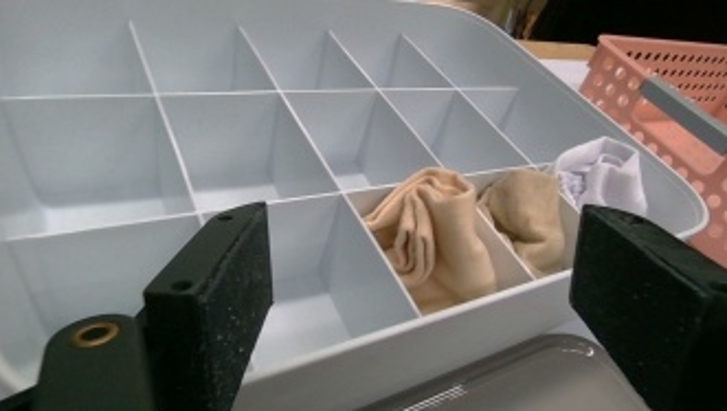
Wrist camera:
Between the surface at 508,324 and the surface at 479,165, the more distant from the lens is the surface at 479,165.
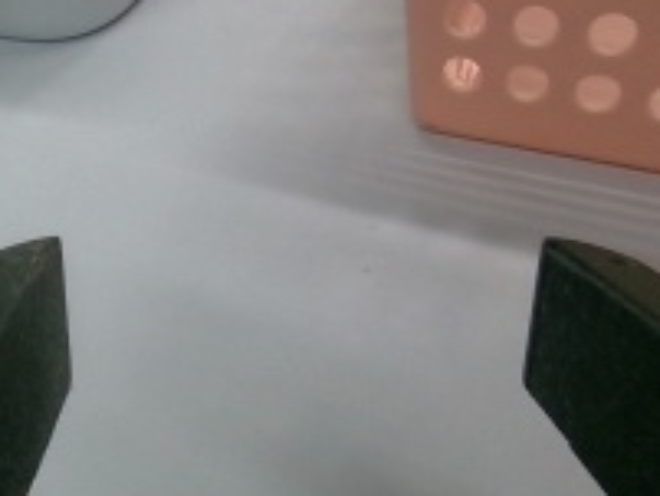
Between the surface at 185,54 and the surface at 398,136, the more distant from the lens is the surface at 185,54.
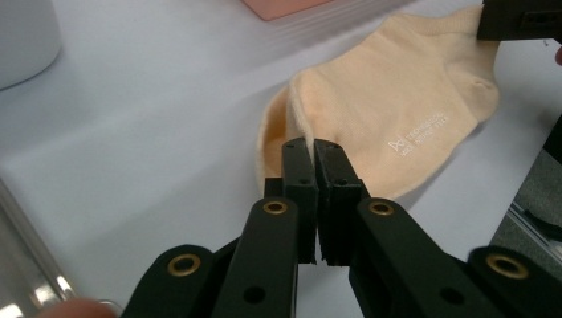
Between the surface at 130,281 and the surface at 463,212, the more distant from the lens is the surface at 463,212.
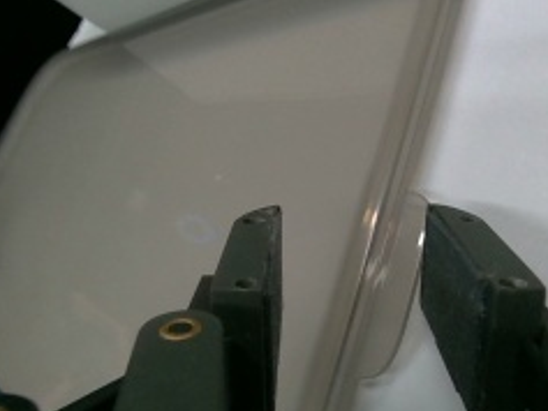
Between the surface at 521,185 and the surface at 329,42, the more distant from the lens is the surface at 329,42.
